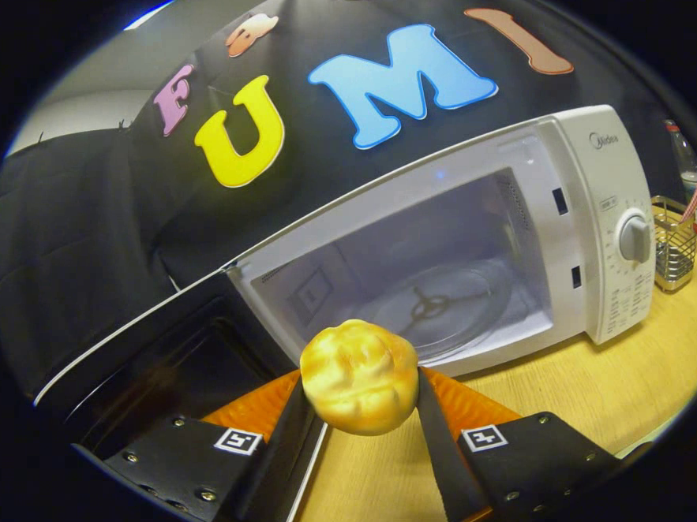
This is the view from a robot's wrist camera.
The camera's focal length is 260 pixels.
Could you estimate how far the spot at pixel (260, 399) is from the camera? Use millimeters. I'd say 101mm.
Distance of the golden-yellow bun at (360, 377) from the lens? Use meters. 0.111m from the camera.
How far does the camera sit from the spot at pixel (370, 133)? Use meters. The depth is 0.458m.
